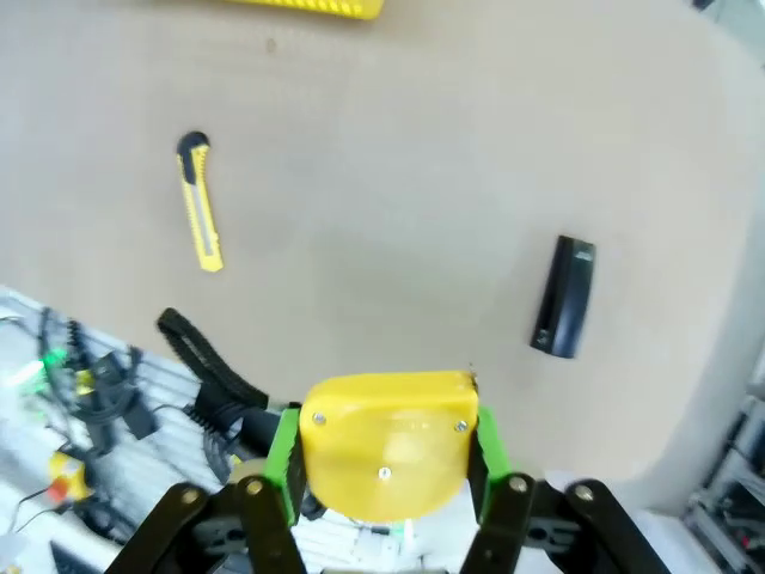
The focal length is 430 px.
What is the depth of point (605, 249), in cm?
40.7
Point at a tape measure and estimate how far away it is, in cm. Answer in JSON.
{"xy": [386, 437], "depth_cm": 12.4}
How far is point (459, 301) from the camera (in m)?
0.424
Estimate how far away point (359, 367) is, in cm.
44.3
